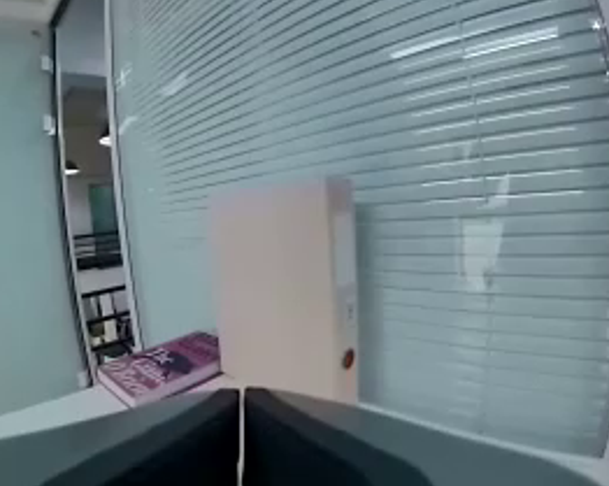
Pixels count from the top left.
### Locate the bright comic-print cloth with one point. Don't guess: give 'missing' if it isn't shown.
missing

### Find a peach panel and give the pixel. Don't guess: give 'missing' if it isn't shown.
(287, 294)

